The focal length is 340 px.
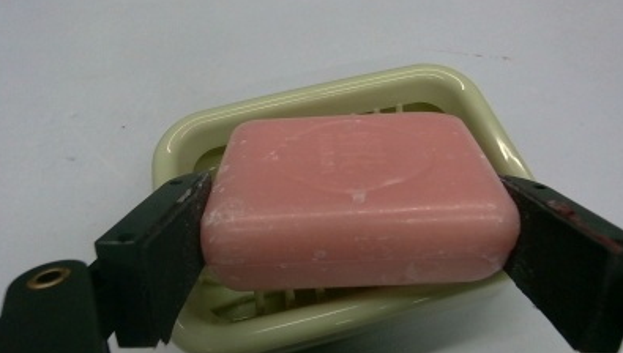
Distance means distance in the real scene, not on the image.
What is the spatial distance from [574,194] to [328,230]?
0.406 feet

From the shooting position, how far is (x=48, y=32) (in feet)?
0.66

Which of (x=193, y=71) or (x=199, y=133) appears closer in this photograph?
(x=199, y=133)

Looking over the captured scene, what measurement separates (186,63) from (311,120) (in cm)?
11.9

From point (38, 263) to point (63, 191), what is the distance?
32 millimetres

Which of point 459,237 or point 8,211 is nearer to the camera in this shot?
point 459,237

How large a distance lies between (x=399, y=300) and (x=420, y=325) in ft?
0.11

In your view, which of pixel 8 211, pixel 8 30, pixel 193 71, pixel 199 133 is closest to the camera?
pixel 199 133

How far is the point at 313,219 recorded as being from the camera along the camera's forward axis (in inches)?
2.89

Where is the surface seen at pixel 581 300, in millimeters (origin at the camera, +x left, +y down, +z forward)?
(-52, 24, 64)

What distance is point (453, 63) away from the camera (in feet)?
0.57

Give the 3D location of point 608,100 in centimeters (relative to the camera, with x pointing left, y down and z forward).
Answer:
(-14.1, -3.7, 15.9)

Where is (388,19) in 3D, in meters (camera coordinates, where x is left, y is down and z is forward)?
(-0.044, -0.089, 0.192)

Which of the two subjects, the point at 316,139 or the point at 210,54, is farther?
the point at 210,54

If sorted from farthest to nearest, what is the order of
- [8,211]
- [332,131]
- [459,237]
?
[8,211], [332,131], [459,237]

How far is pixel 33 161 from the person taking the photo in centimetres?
16.0

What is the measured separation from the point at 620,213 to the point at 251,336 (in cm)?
14.8

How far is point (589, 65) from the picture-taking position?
0.17m

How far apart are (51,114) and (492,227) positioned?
0.20 m

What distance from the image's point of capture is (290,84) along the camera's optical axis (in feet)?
0.57

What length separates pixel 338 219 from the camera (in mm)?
73

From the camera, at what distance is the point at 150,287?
0.06 metres

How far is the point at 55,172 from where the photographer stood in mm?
156
